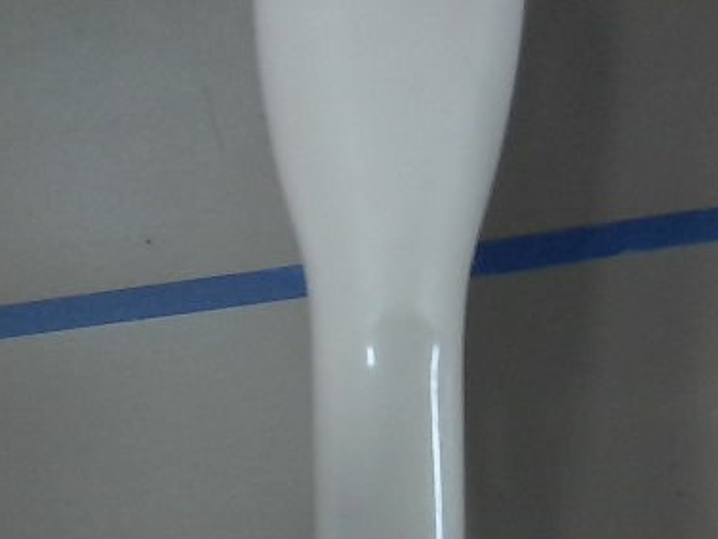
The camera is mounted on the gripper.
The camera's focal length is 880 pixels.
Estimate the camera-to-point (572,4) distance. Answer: roughly 22.6 cm
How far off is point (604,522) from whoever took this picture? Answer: roughly 27.3 cm
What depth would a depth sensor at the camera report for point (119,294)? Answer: roughly 24.4 cm
